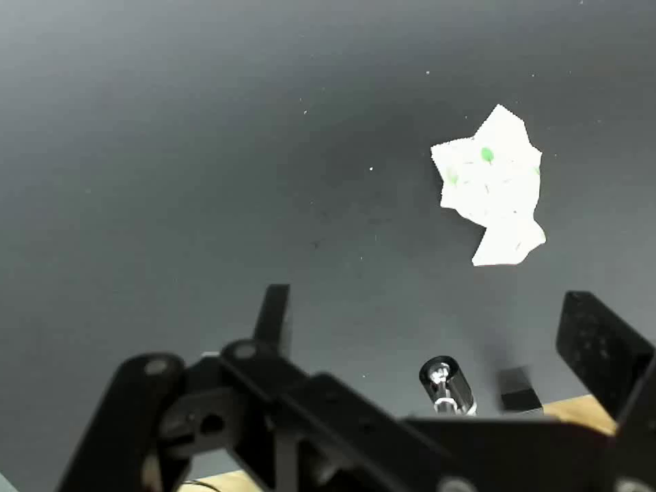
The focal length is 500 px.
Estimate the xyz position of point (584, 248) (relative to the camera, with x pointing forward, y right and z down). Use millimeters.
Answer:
(575, 296, 3)

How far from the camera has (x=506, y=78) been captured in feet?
1.565

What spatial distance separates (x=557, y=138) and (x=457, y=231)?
13.8 cm

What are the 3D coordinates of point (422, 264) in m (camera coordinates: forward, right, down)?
(0.576, 0.109, 0.021)

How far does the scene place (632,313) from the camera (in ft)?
2.055

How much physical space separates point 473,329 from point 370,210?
218 mm

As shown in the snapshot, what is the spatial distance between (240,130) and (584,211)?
1.252 ft

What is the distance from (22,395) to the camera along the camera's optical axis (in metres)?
0.654

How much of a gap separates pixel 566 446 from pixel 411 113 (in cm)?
43.6

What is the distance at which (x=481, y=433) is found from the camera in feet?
0.302

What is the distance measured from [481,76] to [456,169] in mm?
91

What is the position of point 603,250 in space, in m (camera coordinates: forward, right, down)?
(0.578, 0.319, 0.005)

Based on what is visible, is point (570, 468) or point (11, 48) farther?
point (11, 48)

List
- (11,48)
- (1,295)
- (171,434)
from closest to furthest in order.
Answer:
(171,434) < (11,48) < (1,295)

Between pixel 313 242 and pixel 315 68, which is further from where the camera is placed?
pixel 313 242

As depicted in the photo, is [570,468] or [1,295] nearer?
[570,468]

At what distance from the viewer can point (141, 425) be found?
0.295ft

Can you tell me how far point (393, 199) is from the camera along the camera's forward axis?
0.535m

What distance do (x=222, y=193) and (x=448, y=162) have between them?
0.772 feet

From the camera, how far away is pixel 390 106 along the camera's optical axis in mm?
486

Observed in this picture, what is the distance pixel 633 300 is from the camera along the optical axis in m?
0.617

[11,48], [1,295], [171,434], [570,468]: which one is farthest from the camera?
[1,295]

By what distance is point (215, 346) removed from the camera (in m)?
0.626
